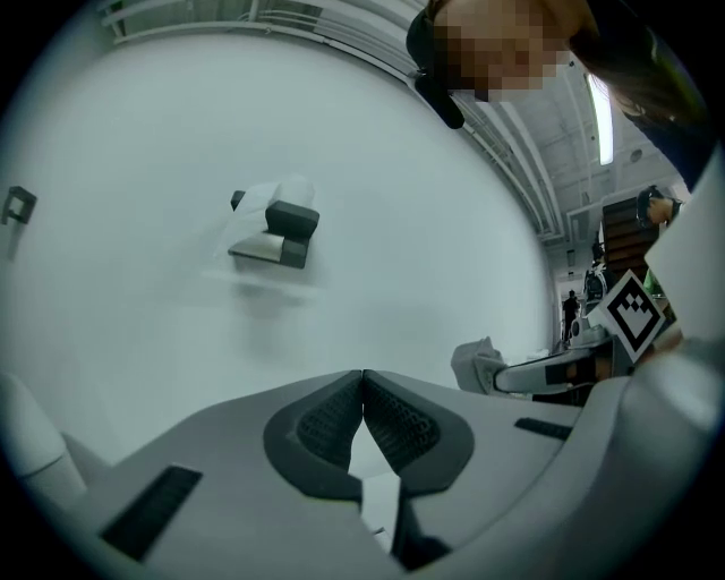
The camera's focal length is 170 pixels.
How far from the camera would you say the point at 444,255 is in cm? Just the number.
63.0

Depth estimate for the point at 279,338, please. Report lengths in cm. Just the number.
35.1

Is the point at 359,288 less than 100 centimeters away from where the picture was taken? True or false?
true

